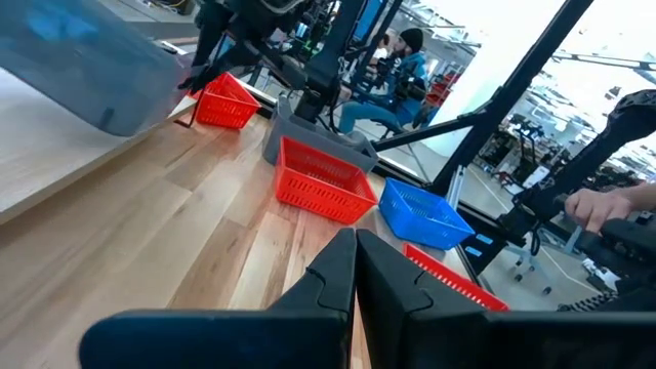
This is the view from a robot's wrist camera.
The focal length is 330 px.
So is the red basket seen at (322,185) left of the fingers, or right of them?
Left.
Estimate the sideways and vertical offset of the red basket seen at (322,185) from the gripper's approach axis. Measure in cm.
Left by 2.2 cm; down by 9.6 cm.
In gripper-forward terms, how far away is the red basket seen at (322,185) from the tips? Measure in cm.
Approximately 33.2 cm.
